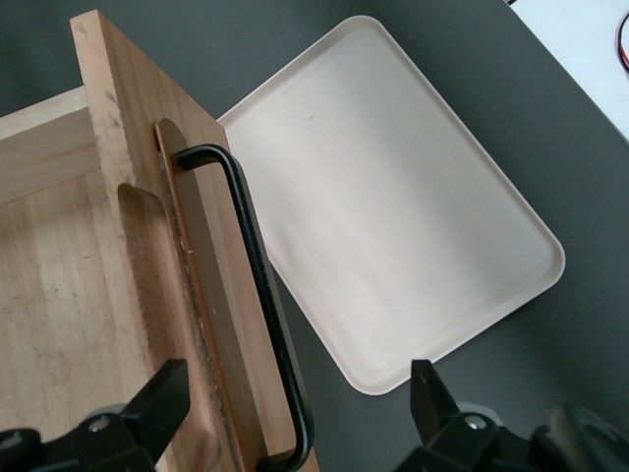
Along the camera's viewing axis, the spot at <511, 357> is 39.8 cm out.
From the lens, the spot at <179, 409> is about 13.1 cm away.
The distance between the lens and the spot at <375, 237> is 43.6 cm.
The distance separating the spot at <179, 409> and the spot at <375, 237> is roughly 33.1 cm.
